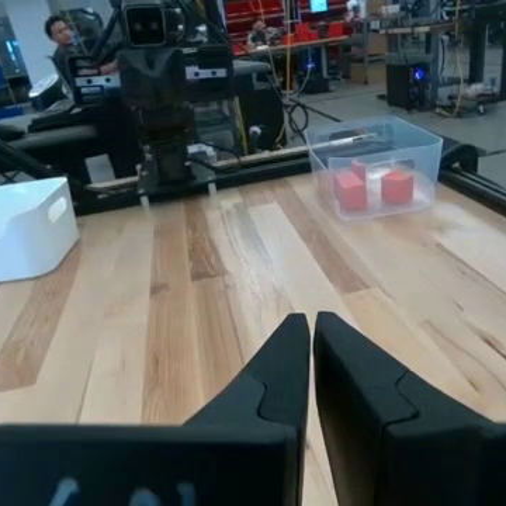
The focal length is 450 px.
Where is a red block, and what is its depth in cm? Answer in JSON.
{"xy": [350, 189], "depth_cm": 54.7}
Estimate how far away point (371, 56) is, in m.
5.470
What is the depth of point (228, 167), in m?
0.781
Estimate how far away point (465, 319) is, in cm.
36.1
